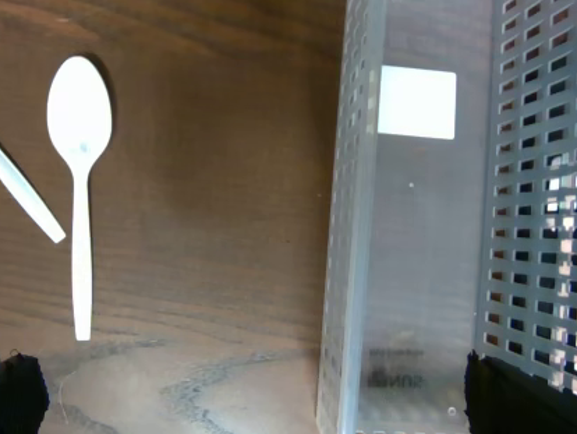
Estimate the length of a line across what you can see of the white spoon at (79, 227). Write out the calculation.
Physical size ~ 17.3 cm
Edge pixels: (79, 57), (79, 339)
Size in the image = 339 - 57 = 282 px
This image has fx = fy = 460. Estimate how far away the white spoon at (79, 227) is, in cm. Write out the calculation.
Depth = focal length * physical size / size in the image = 460 * 17.3 / 282 = 28.2 cm
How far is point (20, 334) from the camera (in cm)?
27.3
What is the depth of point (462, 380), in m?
0.30
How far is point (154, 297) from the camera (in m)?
0.28
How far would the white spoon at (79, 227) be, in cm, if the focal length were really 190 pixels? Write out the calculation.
Depth = focal length * physical size / size in the image = 190 * 17.3 / 282 = 11.7 cm
